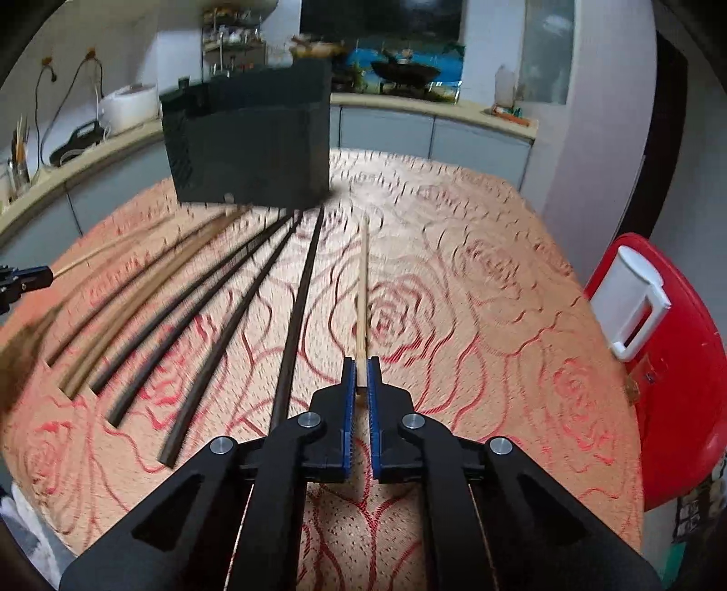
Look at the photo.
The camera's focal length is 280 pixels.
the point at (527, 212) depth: 0.344 m
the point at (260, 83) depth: 0.227 m
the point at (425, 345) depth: 0.165 m
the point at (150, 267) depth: 0.207 m
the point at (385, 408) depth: 0.081 m
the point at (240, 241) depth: 0.239 m
